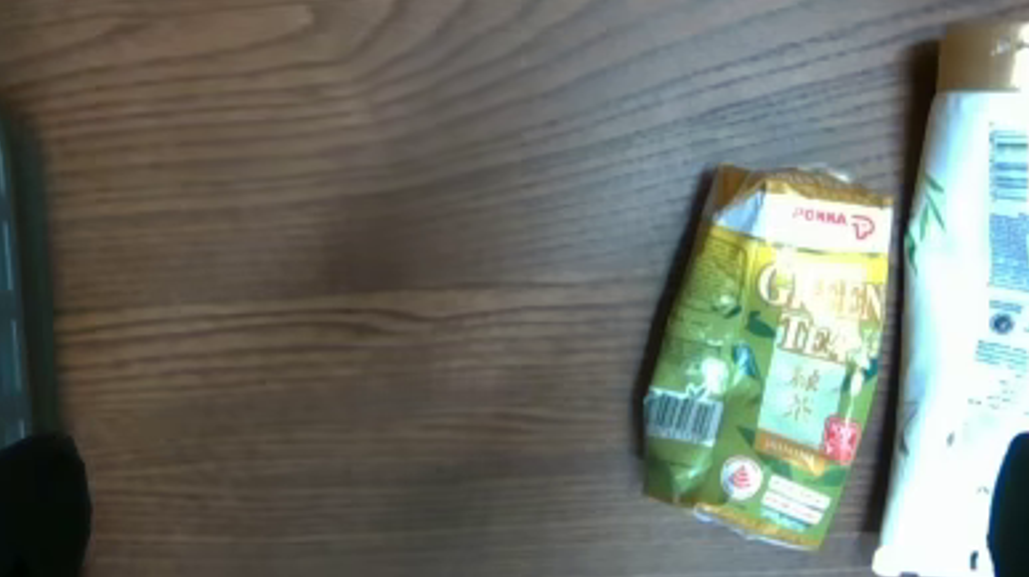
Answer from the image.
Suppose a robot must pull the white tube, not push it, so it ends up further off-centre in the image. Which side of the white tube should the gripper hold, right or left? right
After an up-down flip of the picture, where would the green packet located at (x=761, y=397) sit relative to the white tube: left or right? left
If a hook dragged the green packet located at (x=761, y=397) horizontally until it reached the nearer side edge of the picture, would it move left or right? right
